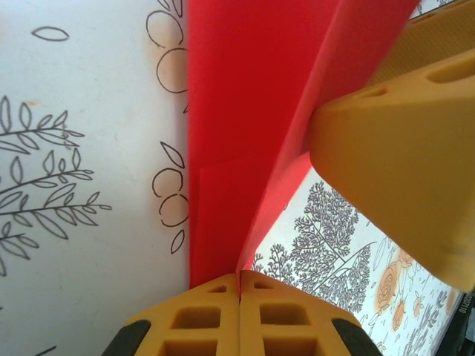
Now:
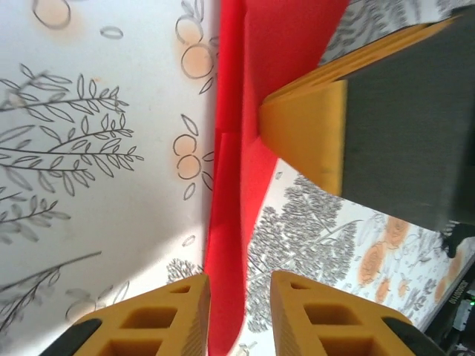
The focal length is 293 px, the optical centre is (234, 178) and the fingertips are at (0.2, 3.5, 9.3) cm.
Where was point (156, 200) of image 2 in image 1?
[133, 261]
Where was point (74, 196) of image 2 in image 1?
[6, 275]
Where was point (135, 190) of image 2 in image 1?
[102, 252]
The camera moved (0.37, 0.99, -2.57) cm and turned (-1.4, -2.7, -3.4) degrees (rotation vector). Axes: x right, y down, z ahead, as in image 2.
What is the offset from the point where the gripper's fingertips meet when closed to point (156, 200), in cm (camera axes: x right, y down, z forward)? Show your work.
Match in image 1: (133, 261)
Lens distortion: small
Corrected for the turn = (133, 261) rotated by (1.4, 2.7, 3.4) degrees = (144, 247)
Disparity in y = 247 - 200 = 47 px
Pixels from centre = 247 - 178 = 69 px
Depth = (focal length · move down - pixels from centre · move ahead) / disparity = (293 · 0.99 - 69 · (-2.57)) / 47 = (290.07 - (-177.33)) / 47 = 467.4 / 47 = 9.9 cm
Right of the camera = (x - centre x) · depth / focal length = (156 - 234) · 9.9 / 293 = -2.6 cm
Down from the camera = (y - centre y) · depth / focal length = (200 - 178) · 9.9 / 293 = 0.7 cm
From the fingertips = (right, down, depth) - fingertips = (-2.6, 0.7, 9.9) - (0.2, 3.5, 9.3) = (-2.8, -2.8, 0.6) cm
Is that point where the fingertips would close? no
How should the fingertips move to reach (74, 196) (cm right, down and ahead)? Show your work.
Match in image 1: (6, 275)
Lens distortion: small
Corrected for the turn = (6, 275) rotated by (1.4, 2.7, 3.4) degrees = (24, 251)
Disparity in y = 251 - 196 = 55 px
Pixels from centre = 251 - 178 = 73 px
Depth = (focal length · move down - pixels from centre · move ahead) / disparity = (293 · 0.99 - 73 · (-2.57)) / 55 = (290.07 - (-187.61)) / 55 = 477.68 / 55 = 8.7 cm
Right of the camera = (x - centre x) · depth / focal length = (74 - 234) · 8.7 / 293 = -4.8 cm
Down from the camera = (y - centre y) · depth / focal length = (196 - 178) · 8.7 / 293 = 0.5 cm
From the fingertips = (right, down, depth) - fingertips = (-4.8, 0.5, 8.7) - (0.2, 3.5, 9.3) = (-5.0, -3.0, -0.6) cm
Is that point where the fingertips would close? no
